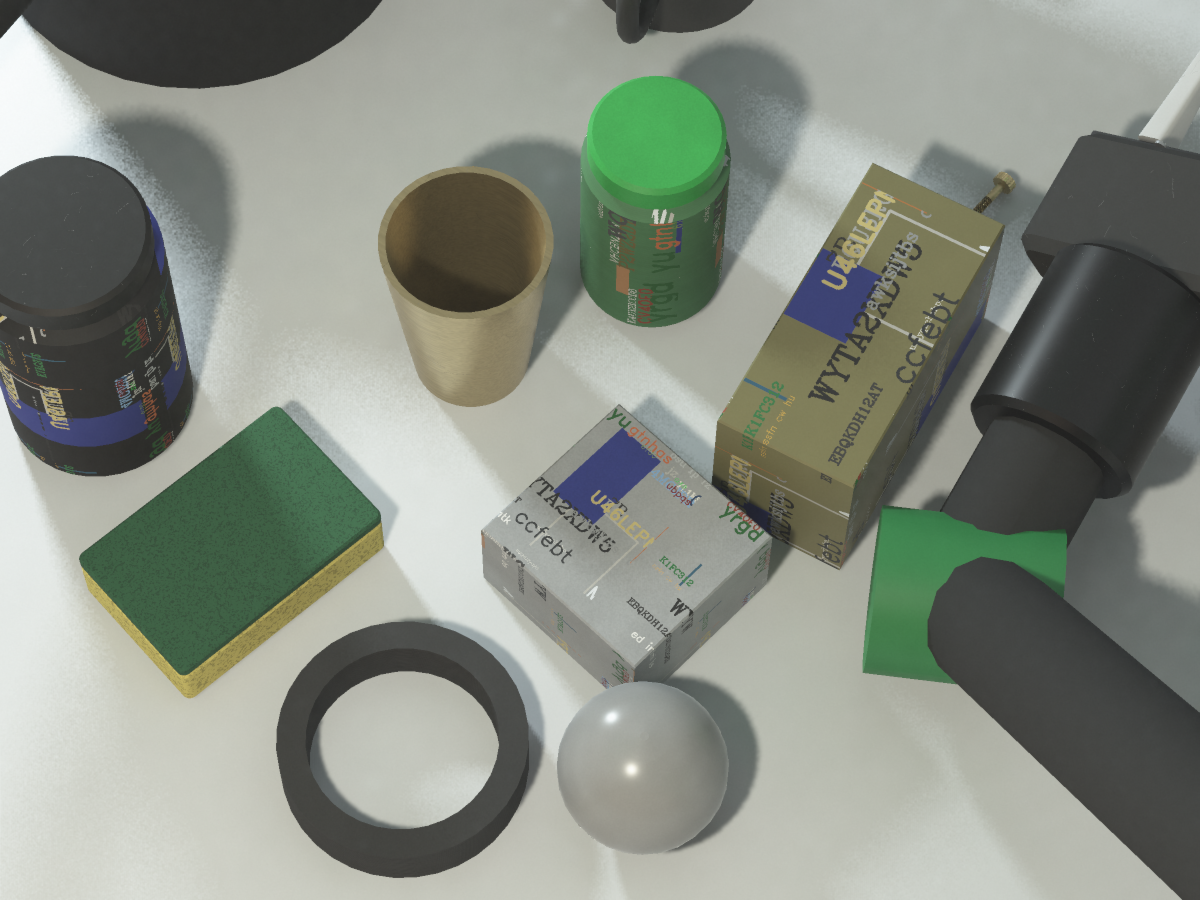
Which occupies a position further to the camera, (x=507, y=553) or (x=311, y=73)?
(x=311, y=73)

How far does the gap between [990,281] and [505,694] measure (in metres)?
0.269

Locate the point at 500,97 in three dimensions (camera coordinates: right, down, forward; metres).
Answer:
(-0.044, -0.154, 1.509)

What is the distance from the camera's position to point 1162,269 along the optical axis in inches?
53.28

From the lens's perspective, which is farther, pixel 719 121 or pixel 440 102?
pixel 440 102

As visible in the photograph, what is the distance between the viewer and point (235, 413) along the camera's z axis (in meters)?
1.440

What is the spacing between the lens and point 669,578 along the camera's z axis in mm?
1356

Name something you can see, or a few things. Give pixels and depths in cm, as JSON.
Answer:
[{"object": "bolt", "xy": [1001, 185], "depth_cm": 148.4}, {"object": "jar", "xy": [653, 201], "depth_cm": 136.3}]

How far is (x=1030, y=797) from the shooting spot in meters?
1.368

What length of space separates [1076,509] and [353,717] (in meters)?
0.299

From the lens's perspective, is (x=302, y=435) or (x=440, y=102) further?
(x=440, y=102)

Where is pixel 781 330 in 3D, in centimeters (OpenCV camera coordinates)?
(7.2, -4.7, 136.9)

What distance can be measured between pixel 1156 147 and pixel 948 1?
16.8 cm

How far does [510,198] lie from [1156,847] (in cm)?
40.8

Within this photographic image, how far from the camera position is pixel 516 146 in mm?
1498

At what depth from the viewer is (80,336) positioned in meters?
1.316

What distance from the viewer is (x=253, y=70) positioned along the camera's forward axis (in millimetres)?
1504

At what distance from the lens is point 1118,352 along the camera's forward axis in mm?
1340
